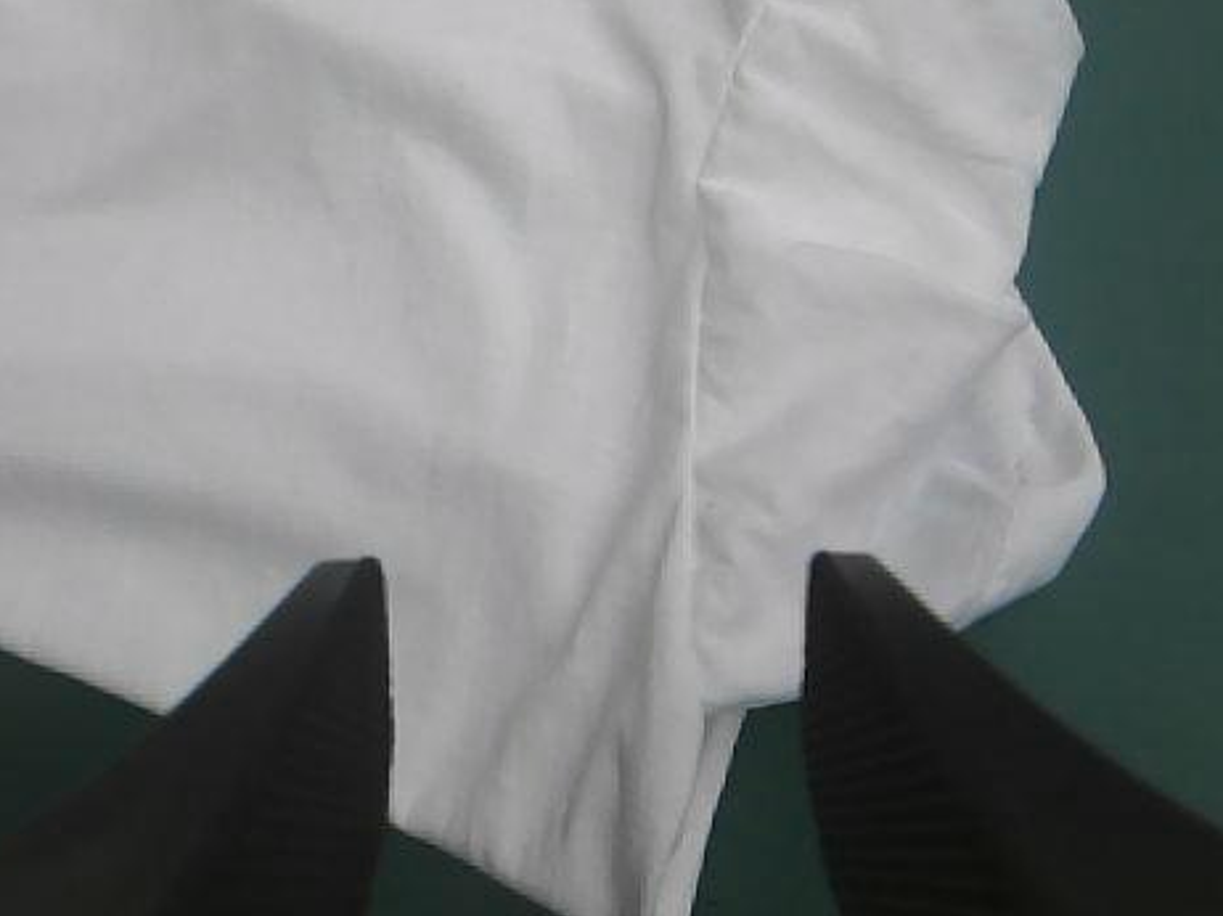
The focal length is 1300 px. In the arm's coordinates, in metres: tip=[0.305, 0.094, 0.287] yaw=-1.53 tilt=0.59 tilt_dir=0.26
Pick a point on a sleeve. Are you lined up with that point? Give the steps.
Sleeve: at (882, 406)
Going straight down, the gripper lands at: (684, 614)
Gap right in the image ≈ 0.047 m
Gap up in the image ≈ 0.049 m
Image right, in the arm's axes = (cos(yaw), sin(yaw)) = (cos(-1.53), sin(-1.53)) = (0.041, -0.999)
Image up, in the arm's axes = (-sin(yaw), cos(yaw)) = (0.999, 0.041)
Move = gap right × image right + gap up × image up = 0.047 × (0.041, -0.999) + 0.049 × (0.999, 0.041) = (0.051, -0.045) m
New position = tip + move = (0.305, 0.094) + (0.051, -0.045) = (0.356, 0.049) m
Length of the move = √(0.051² + (-0.045)²) = 0.068 m
Lined up (within 0.02 m)? 0.068 ≥ 0.02, so no
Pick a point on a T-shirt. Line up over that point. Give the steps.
T-shirt: at (472, 157)
Going straight down, the gripper lands at: (684, 614)
Gap right in the image ≈ -0.056 m
Gap up in the image ≈ 0.115 m
Image right, in the arm's axes = (cos(yaw), sin(yaw)) = (cos(-1.53), sin(-1.53)) = (0.041, -0.999)
Image up, in the arm's axes = (-sin(yaw), cos(yaw)) = (0.999, 0.041)
Move = gap right × image right + gap up × image up = -0.056 × (0.041, -0.999) + 0.115 × (0.999, 0.041) = (0.113, 0.061) m
New position = tip + move = (0.305, 0.094) + (0.113, 0.061) = (0.418, 0.155) m
Length of the move = √(0.113² + 0.061²) = 0.128 m
Lined up before the move (within 0.02 m)? 0.128 ≥ 0.02, so no
